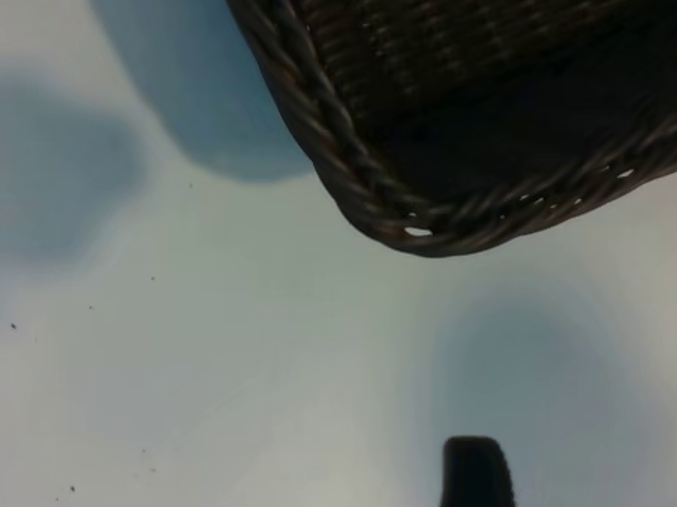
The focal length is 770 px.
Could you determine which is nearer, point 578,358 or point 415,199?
point 415,199

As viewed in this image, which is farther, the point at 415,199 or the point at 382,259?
the point at 382,259

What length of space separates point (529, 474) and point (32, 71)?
251 millimetres

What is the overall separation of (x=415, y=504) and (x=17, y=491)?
0.148 meters

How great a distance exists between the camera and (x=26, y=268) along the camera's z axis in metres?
0.282

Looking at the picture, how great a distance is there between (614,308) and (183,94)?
0.667 feet

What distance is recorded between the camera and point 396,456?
0.311 m

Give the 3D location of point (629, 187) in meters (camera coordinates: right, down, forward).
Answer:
(0.088, -0.020, 0.234)

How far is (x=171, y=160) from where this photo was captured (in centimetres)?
29.7

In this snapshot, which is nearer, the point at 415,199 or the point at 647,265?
the point at 415,199

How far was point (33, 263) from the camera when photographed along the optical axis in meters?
0.283

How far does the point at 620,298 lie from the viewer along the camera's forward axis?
0.340m

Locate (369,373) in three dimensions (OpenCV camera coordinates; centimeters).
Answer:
(1.2, 4.8, 31.1)

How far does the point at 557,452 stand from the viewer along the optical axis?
0.328 m

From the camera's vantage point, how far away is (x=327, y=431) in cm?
30.5

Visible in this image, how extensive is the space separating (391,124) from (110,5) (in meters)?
0.116

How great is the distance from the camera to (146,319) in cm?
29.1

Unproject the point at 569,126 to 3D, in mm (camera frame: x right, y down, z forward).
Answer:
(77, -43, 258)

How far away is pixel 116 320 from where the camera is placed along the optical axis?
0.289 metres

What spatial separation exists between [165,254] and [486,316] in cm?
13.3

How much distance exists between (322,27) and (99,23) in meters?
0.084
